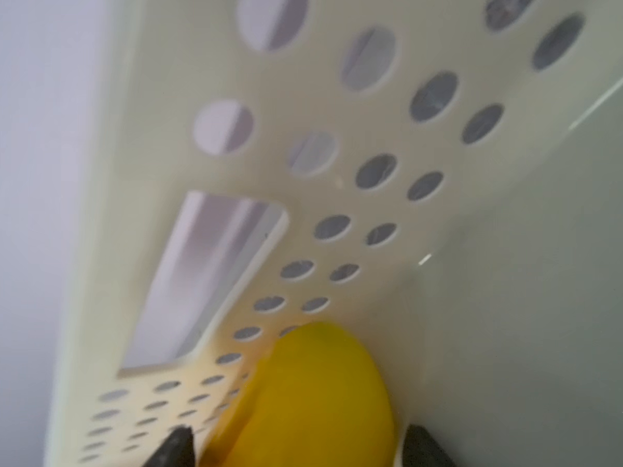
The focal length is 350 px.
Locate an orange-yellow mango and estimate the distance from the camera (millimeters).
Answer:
[308, 434], 82 millimeters

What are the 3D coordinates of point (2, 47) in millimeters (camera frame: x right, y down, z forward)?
(-90, -50, 99)

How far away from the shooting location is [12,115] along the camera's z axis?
113mm

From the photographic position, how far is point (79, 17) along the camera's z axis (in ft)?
0.332

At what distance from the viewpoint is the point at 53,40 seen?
0.102 m

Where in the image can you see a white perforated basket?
(335, 110)

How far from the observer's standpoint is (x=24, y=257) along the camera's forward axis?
0.156 metres

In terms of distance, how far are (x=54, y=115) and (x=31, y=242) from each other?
6.7 cm

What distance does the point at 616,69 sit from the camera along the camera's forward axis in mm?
65

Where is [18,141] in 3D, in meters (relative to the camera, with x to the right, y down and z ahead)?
(-0.104, -0.030, 0.120)

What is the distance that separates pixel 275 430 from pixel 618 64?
0.097 meters

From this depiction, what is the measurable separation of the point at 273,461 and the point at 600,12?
4.00 inches

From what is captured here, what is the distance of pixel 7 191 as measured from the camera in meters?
0.131

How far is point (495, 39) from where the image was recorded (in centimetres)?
5.8

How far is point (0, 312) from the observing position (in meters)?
0.172
